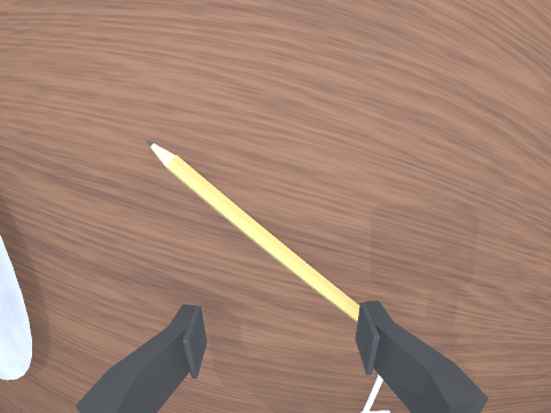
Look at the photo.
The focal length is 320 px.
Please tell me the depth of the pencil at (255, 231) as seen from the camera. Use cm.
~13.0 cm
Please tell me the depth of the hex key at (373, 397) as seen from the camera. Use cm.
~16.0 cm
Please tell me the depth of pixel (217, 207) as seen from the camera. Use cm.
~12.8 cm
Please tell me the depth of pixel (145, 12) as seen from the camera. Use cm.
~11.3 cm
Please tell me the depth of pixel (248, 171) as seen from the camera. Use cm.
~13.1 cm
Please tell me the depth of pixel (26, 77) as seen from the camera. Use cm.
~11.9 cm
